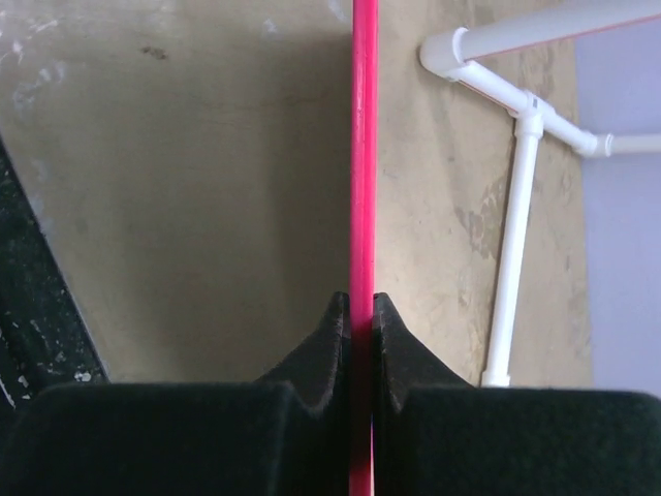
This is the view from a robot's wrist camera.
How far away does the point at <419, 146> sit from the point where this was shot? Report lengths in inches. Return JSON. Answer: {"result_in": 17.5}
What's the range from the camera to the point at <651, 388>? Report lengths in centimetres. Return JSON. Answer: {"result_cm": 72.1}
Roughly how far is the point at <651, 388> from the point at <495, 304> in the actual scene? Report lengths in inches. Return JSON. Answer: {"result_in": 16.6}
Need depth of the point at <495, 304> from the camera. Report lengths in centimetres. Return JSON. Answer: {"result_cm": 54.8}
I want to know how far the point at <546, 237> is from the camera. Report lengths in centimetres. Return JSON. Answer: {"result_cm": 63.2}
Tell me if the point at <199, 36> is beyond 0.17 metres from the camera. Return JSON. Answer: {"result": true}
